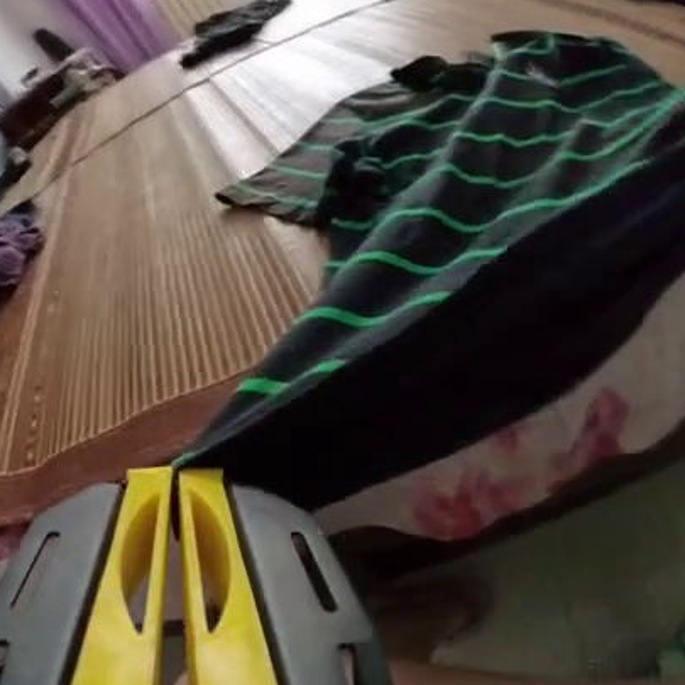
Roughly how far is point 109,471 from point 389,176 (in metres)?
0.524

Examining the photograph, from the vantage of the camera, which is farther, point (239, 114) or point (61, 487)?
point (239, 114)

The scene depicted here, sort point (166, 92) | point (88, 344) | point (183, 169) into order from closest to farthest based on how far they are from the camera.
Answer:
1. point (88, 344)
2. point (183, 169)
3. point (166, 92)

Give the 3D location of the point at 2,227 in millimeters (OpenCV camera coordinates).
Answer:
(-847, -358, 1054)

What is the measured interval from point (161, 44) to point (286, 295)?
5.238m

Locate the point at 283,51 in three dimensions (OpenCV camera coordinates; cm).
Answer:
(-10.9, -88.4, 137.5)

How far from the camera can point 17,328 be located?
781 mm

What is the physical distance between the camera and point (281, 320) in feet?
1.837

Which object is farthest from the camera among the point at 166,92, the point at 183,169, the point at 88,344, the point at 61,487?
the point at 166,92

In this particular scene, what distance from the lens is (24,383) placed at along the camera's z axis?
2.125 feet

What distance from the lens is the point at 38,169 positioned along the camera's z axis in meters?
1.733

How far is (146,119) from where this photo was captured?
1.402 m

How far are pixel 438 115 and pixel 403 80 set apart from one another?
0.217 m

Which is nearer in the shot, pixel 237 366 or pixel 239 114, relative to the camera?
pixel 237 366

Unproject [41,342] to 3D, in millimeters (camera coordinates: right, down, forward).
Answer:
(-499, -22, 710)

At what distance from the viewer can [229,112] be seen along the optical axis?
3.750 ft

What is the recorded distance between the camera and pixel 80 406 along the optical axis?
22.26 inches

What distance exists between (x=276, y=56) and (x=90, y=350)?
1.133 meters

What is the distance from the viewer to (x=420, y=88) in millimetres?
862

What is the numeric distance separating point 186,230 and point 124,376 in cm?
31.6

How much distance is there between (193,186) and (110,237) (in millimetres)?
192

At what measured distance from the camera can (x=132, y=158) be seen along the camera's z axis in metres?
1.189

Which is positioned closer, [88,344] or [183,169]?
[88,344]
